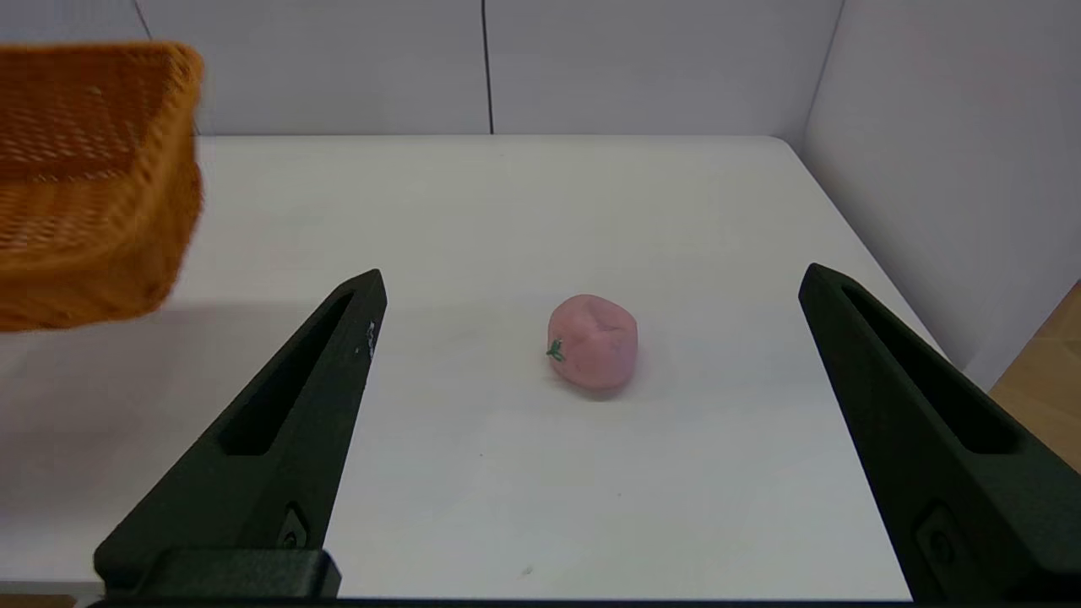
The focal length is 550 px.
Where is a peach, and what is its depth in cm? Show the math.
Position in the image: (592, 342)
Edge pixels: (590, 392), (595, 295)
Apparent span = √((595 − 590)² + (392 − 295)²) = 97 px
Physical span ≈ 5.9 cm
Distance from the camera = focal length × physical span / apparent span = 550 × 5.9 / 97 = 33.5 cm
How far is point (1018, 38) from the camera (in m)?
0.349
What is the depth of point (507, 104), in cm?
64.1
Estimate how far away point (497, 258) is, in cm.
45.0
